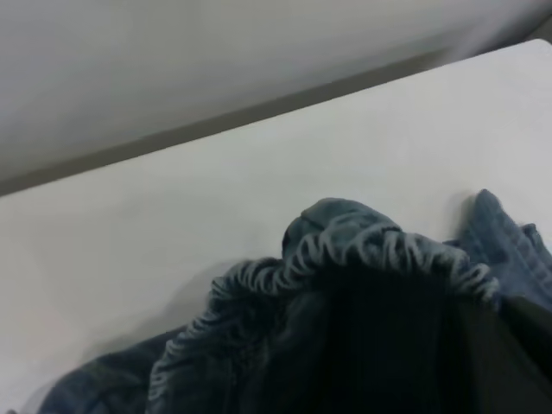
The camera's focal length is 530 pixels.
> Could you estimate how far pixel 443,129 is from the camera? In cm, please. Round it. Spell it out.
forty-eight centimetres
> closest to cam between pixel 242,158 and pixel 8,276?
pixel 8,276
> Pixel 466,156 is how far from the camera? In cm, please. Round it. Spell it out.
forty-seven centimetres
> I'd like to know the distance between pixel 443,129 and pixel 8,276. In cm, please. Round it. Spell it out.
thirty-seven centimetres
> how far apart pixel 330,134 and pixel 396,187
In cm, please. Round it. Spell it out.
seven centimetres
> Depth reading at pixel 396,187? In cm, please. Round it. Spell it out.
forty-two centimetres
